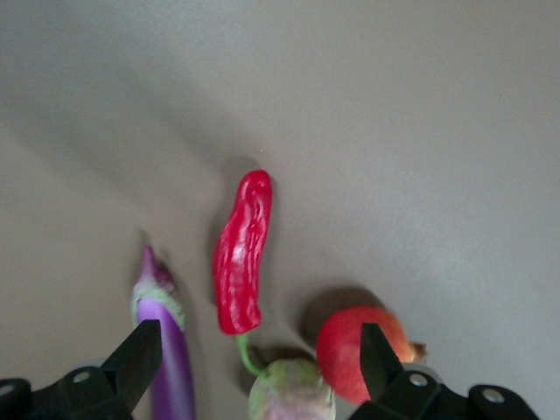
Lateral offset direction of the chili pepper at <238, 251> relative to the TCP: left or right?
a) left b) right
-> a)
How far does the arm still need to advance before the fingertips are even with the chili pepper at <238, 251>?
a) 9.5 centimetres b) 20.7 centimetres
-> a)
